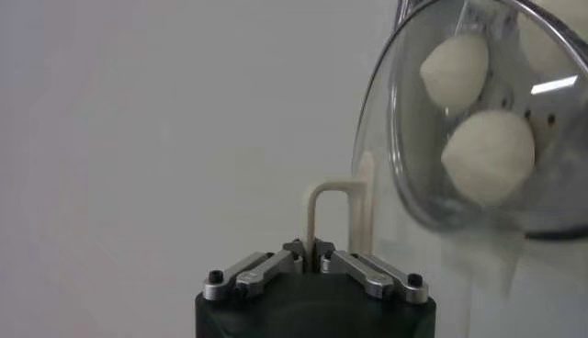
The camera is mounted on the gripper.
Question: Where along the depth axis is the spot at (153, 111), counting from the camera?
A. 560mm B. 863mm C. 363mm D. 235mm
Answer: A

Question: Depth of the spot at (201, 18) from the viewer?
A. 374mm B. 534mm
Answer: B

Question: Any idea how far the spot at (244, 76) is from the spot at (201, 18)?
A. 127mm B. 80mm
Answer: A

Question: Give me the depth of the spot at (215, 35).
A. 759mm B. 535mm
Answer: B

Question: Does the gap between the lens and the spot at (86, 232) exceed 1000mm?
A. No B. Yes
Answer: A

